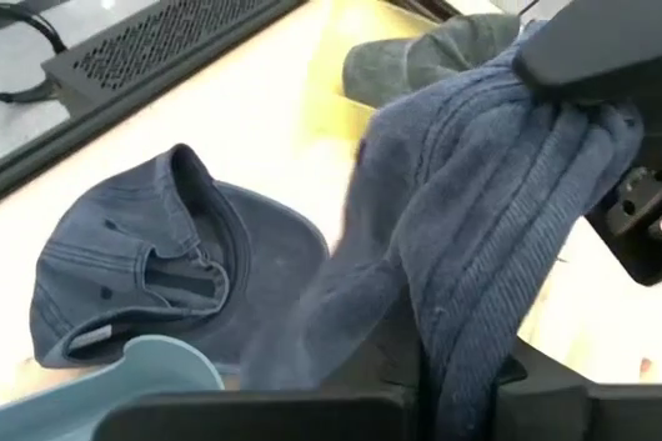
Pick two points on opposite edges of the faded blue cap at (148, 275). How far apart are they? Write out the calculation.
Physical size ≈ 18.0 cm
Opposite edges: (60, 219), (247, 339)
Apparent size = √((247 − 60)² + (339 − 219)²) = 222 px
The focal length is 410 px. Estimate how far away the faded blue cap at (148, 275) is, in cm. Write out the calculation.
Depth = focal length × physical size ÷ apparent size = 410 × 18.0 ÷ 222 = 33.2 cm
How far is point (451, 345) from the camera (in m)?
0.07
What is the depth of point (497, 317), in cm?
7.0
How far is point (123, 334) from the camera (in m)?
0.30
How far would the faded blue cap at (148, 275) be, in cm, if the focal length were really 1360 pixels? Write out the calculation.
Depth = focal length × physical size ÷ apparent size = 1360 × 18.0 ÷ 222 = 110.3 cm
